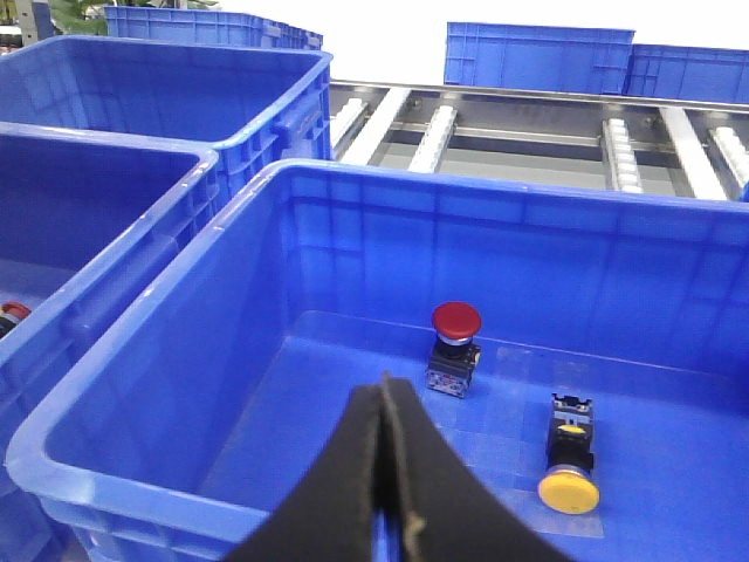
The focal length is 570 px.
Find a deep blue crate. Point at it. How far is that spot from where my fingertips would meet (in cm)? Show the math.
Where the fingertips would meet: pixel (382, 424), depth ≈ 11.7 cm
Deep blue crate: pixel (521, 57), depth ≈ 113.7 cm
Ahead = object depth − fingertip depth = 113.7 − 11.7 = 102.0 cm
Right of the fingertips ≈ 27.9 cm
Down from the fingertips ≈ -44.7 cm
Total distance = √(ahead² + right² + down²) = √(102.0² + 27.9² + (-44.7)²) = 114.8 cm
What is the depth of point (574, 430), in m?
0.388
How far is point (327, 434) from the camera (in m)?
0.433
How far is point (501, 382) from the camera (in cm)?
47.0
